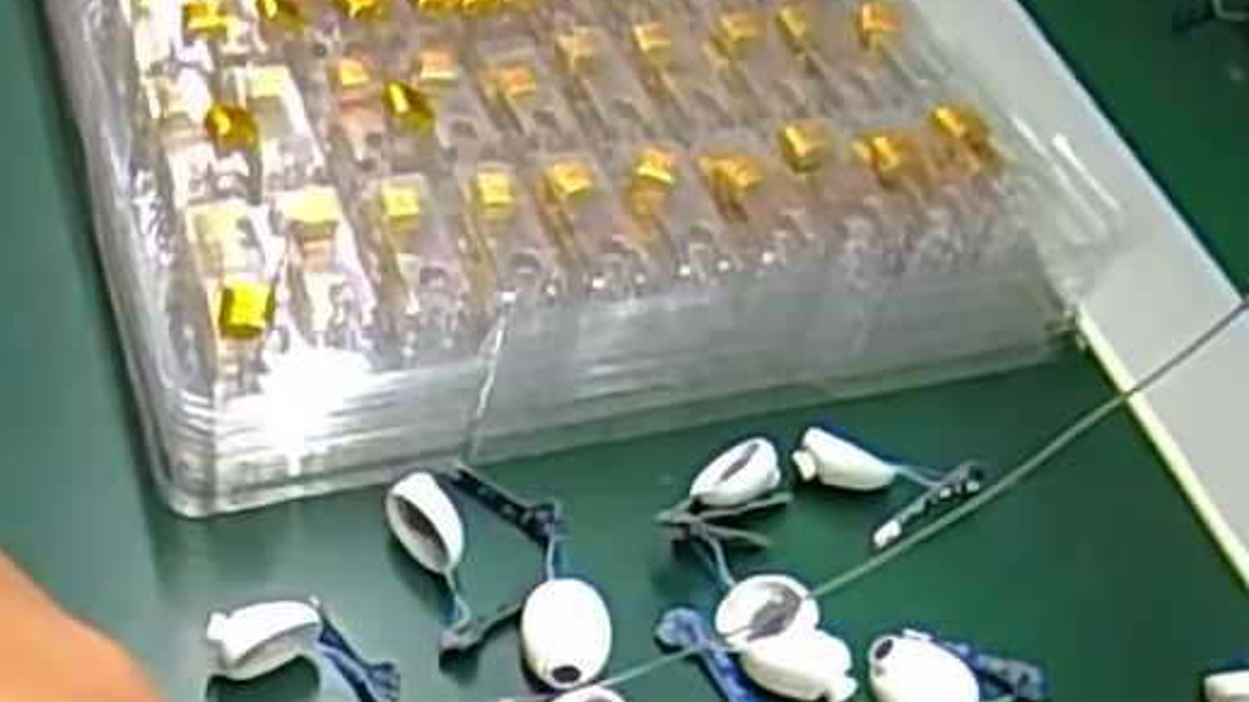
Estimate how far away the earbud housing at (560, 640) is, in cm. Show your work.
Endpoints: (564, 576), (564, 690)
True size ≈ 2.0 cm
Size in the image = 690 − 576 = 114 px
Focal length ≈ 1710 px
Depth = focal length × true size / size in the image = 1710 × 2.0 / 114 = 30.0 cm
